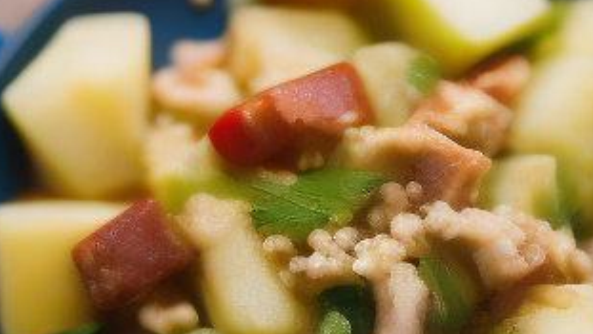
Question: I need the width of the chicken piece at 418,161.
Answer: roughly 0.6 in

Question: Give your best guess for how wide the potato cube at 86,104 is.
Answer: roughly 1.3 in

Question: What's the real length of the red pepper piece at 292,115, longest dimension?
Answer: roughly 1.3 in

